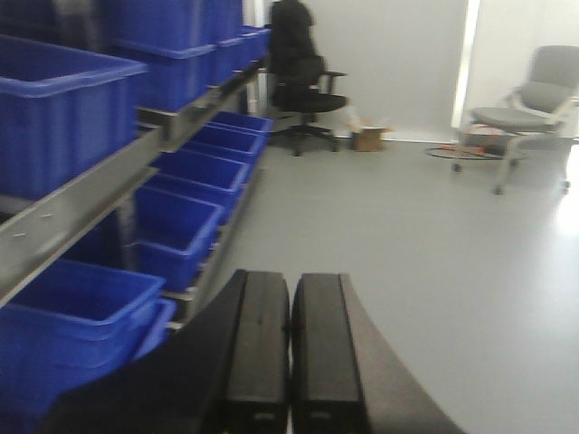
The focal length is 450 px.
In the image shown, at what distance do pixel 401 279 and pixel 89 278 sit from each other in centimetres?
135.5

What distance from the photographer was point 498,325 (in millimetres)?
1669

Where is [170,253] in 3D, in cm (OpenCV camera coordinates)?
(-31.4, 16.6, 129.8)

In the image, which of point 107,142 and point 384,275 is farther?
point 384,275

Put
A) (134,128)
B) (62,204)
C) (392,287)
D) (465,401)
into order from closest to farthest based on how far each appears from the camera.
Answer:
1. (62,204)
2. (134,128)
3. (465,401)
4. (392,287)

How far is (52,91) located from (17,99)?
0.057m

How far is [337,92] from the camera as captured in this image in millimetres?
4006

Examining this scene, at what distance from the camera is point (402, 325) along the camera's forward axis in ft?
5.453

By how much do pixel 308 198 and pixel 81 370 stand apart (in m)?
2.096

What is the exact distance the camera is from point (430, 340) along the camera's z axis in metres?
1.585

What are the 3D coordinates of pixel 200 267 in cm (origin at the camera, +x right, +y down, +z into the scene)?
(-25.3, 22.9, 144.3)

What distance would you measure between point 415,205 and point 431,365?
140.4 cm

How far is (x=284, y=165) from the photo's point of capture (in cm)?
349.9

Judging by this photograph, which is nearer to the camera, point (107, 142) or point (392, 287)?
point (107, 142)

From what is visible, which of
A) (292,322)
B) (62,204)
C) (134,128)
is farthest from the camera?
(134,128)

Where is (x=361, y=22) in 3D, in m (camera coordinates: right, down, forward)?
(0.696, -1.470, 3.793)

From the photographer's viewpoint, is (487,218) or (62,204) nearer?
(62,204)

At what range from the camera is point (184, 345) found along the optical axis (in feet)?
0.276

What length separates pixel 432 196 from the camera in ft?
9.408

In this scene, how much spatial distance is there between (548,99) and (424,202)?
116.7cm

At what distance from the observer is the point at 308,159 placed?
363.1 centimetres

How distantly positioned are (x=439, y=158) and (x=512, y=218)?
1153mm

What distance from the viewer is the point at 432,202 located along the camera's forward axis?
276.9cm
